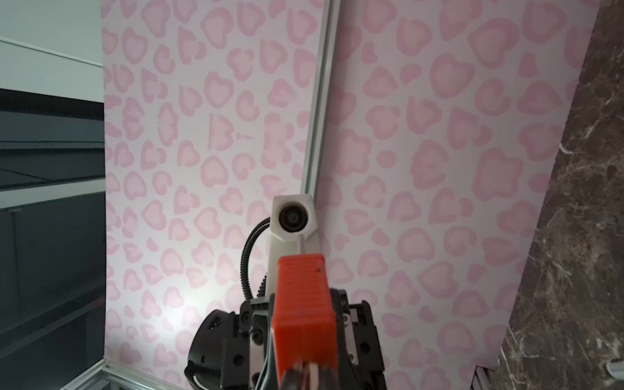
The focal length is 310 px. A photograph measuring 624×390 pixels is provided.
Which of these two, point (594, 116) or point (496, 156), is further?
point (496, 156)

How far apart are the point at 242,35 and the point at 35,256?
2.78 m

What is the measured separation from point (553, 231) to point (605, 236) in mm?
106

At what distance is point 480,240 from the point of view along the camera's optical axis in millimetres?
586

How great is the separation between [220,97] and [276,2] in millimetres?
210

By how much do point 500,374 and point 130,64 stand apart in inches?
37.53

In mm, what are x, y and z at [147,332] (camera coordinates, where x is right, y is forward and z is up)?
(-446, 819, -351)

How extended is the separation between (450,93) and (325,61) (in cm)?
23.2

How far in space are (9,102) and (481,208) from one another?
106.47 inches

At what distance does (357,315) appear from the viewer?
21.8cm

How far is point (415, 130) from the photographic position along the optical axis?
0.59 meters

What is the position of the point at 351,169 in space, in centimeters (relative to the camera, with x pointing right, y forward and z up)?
(7.9, 63.2, 4.7)

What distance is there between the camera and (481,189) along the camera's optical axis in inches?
22.66

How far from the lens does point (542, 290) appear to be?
0.44 metres

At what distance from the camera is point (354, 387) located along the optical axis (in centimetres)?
15.4

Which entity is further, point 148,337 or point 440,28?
point 148,337

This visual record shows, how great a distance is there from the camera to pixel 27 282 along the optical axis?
2.35m

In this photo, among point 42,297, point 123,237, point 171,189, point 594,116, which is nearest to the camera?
point 594,116

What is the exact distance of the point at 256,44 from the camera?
644 millimetres

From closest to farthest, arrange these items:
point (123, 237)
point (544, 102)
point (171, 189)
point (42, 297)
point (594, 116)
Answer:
point (594, 116)
point (544, 102)
point (171, 189)
point (123, 237)
point (42, 297)

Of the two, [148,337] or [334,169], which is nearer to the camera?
[334,169]

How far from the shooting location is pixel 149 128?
73.9 cm

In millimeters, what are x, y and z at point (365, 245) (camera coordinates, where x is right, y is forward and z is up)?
(111, 645, -101)
